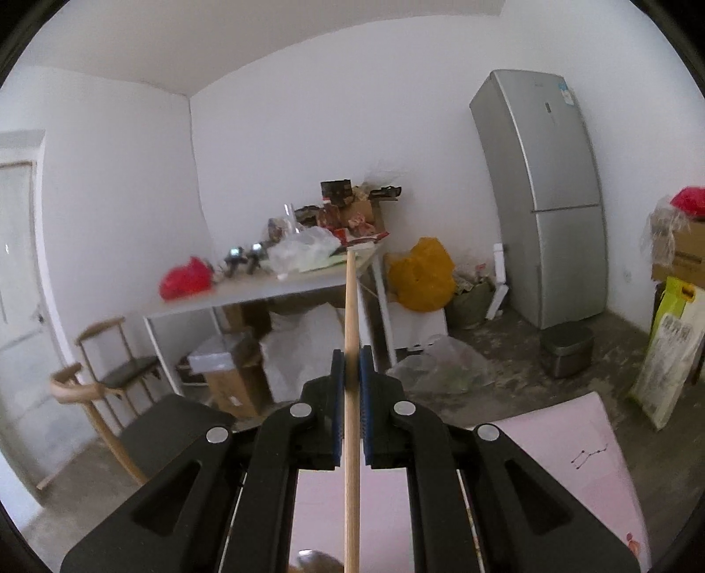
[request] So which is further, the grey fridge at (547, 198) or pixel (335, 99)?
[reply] pixel (335, 99)
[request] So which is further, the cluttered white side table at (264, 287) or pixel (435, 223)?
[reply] pixel (435, 223)
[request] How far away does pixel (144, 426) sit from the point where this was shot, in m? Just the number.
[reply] 0.596
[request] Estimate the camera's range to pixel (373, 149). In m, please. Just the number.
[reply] 1.794
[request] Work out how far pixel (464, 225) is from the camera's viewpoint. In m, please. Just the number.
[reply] 1.790
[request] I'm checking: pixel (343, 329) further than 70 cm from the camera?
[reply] yep
